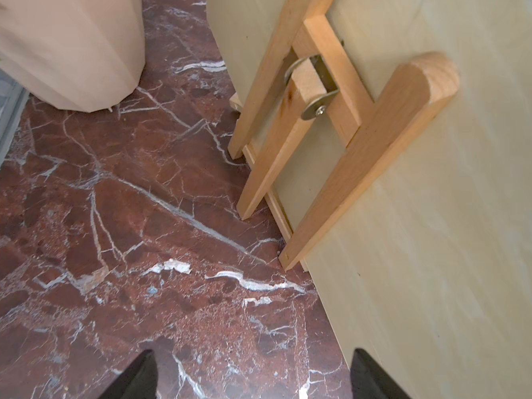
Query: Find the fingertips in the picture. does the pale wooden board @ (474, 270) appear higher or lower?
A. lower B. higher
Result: B. higher
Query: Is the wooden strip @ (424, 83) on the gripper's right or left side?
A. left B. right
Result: B. right
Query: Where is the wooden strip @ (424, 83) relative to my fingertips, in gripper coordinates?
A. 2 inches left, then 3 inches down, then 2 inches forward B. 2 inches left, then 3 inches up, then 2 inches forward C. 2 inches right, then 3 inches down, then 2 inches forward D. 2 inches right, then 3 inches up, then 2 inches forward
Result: D. 2 inches right, then 3 inches up, then 2 inches forward
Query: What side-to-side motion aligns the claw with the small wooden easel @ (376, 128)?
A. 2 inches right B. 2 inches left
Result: A. 2 inches right
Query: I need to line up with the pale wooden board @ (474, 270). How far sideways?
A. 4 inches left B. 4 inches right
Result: B. 4 inches right
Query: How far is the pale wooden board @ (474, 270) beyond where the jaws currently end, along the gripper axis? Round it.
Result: 1 inch
